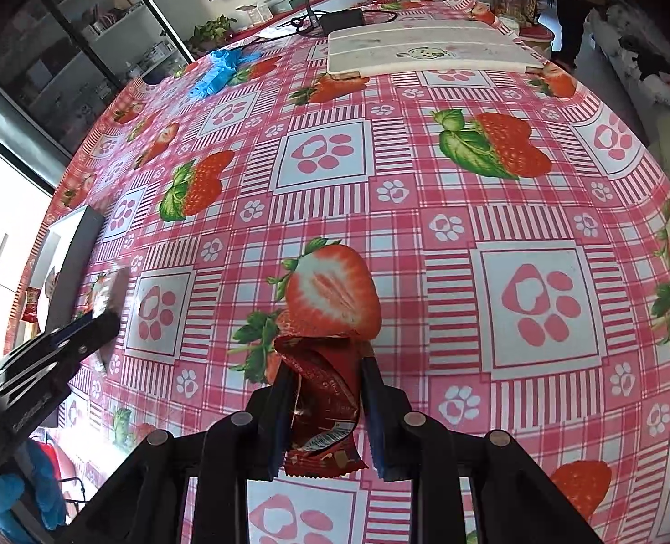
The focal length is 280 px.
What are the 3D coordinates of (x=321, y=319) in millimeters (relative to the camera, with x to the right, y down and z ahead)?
(-7, 25, 147)

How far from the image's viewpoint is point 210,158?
0.25 meters

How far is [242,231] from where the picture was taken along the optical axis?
0.19 m

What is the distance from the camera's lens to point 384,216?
164 millimetres

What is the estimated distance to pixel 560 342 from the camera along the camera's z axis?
0.11m

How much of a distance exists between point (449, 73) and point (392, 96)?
0.257 ft

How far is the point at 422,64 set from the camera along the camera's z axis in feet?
0.73

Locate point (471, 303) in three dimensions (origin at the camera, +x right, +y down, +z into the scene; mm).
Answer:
(69, 15, 129)

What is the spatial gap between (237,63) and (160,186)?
0.999 feet

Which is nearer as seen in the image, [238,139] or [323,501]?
[323,501]

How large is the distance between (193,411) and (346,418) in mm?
109

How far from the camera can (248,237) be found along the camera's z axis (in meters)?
0.18

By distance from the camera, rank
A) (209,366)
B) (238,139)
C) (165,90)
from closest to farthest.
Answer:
(209,366) → (238,139) → (165,90)

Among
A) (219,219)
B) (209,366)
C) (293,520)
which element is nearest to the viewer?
(293,520)

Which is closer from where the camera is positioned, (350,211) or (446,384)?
(446,384)

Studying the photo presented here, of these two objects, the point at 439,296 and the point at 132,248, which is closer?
the point at 439,296

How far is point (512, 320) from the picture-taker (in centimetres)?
11.9

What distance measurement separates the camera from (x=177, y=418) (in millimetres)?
141

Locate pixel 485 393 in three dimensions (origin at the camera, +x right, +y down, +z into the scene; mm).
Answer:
(71, 55, 109)

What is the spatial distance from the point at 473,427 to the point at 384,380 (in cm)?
5.0

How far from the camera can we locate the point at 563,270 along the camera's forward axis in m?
0.12

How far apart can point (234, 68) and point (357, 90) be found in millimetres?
284

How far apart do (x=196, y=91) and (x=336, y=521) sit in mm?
543
